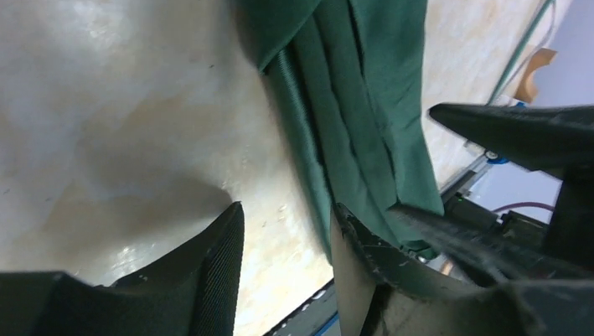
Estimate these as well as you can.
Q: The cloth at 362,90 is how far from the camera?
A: 15.4 cm
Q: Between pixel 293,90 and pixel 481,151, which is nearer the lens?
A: pixel 293,90
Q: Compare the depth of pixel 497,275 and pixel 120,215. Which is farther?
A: pixel 497,275
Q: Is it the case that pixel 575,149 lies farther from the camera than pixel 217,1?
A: yes
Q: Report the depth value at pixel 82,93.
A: 8.4 cm
